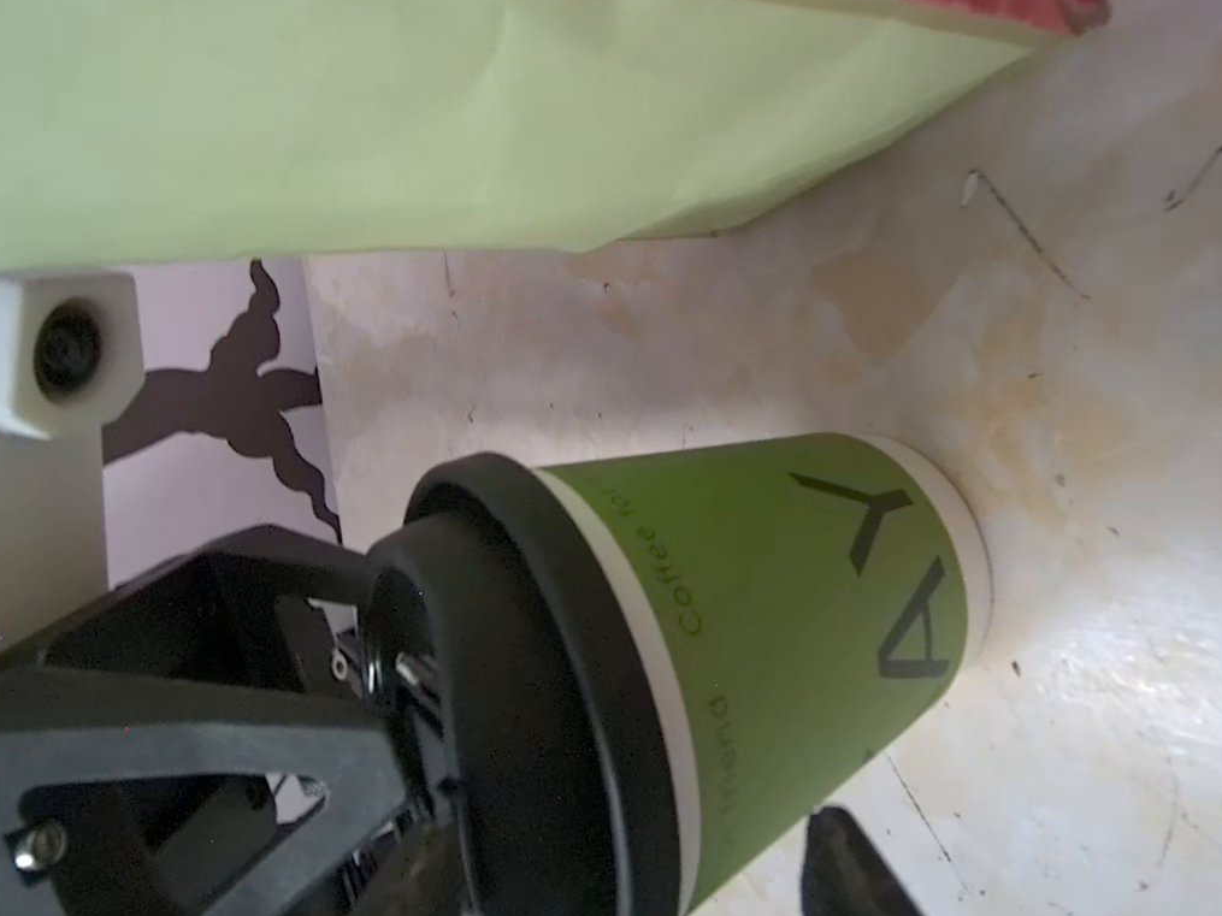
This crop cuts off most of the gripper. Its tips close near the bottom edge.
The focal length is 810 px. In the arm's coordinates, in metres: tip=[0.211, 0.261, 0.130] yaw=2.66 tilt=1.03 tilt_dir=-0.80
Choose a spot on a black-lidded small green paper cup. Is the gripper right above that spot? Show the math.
Black-lidded small green paper cup: pixel (760, 583)
Spot straight below the gripper: (1132, 601)
Offset right in the picture ≈ -0.027 m
Offset up in the picture ≈ 0.011 m
Picture right, in the arm's axes = (cos(yaw), sin(yaw)) = (cos(2.66), sin(2.66)) = (-0.886, 0.463)
Picture up, in the arm's axes = (-sin(yaw), cos(yaw)) = (-0.463, -0.886)
Move = offset right · picture right + offset up · picture up = -0.027 · (-0.886, 0.463) + 0.011 · (-0.463, -0.886) = (0.019, -0.022) m
New position = tip + move = (0.211, 0.261) + (0.019, -0.022) = (0.230, 0.239) m
Distance to move = √(0.019² + (-0.022)²) = 0.029 m
Lined up (within 0.02 m)? 0.029 ≥ 0.02, so no
